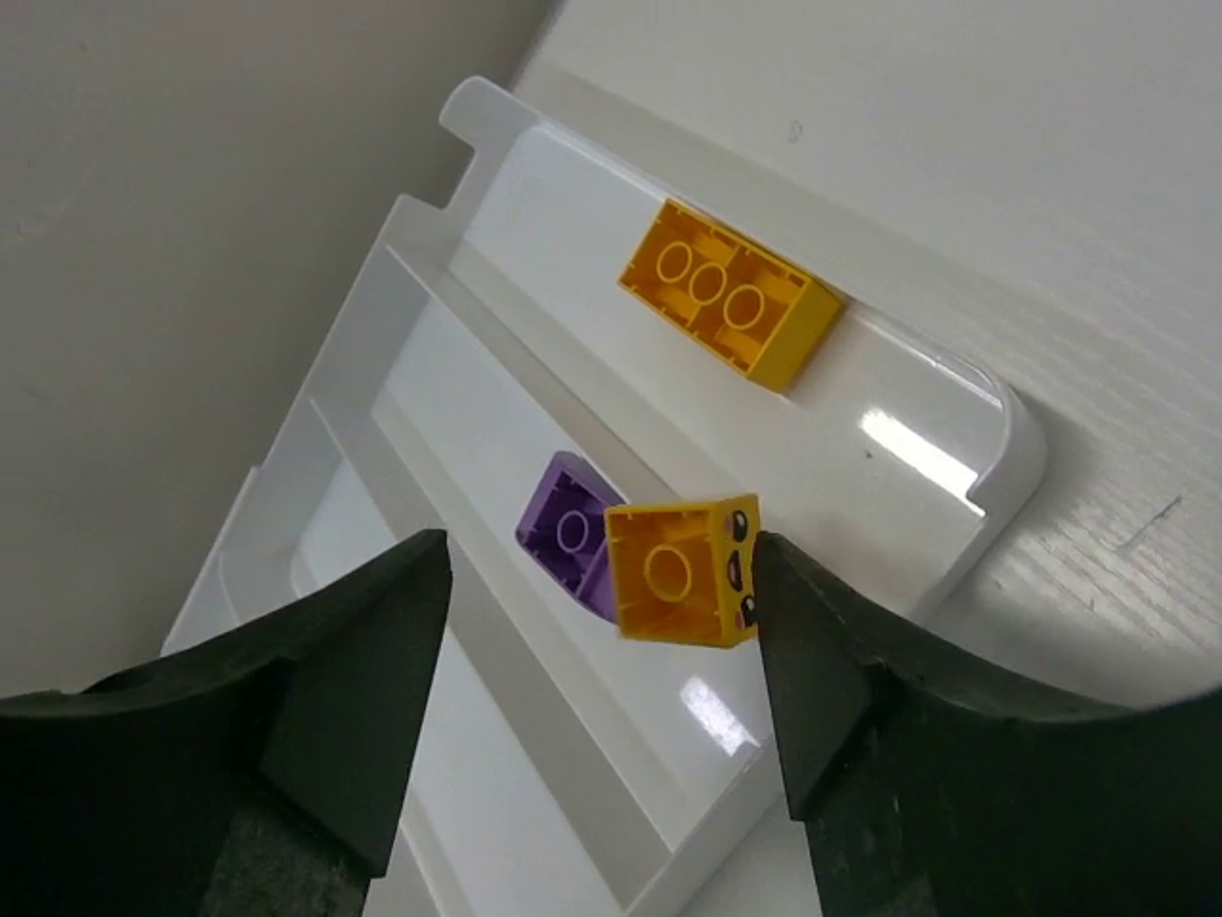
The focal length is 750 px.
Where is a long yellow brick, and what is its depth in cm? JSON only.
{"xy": [728, 293], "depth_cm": 21.6}
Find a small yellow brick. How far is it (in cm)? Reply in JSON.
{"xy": [678, 570], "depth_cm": 16.8}
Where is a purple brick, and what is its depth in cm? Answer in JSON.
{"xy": [566, 532], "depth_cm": 24.0}
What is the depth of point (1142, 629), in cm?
15.8
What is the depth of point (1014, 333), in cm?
18.5
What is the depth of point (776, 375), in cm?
21.1
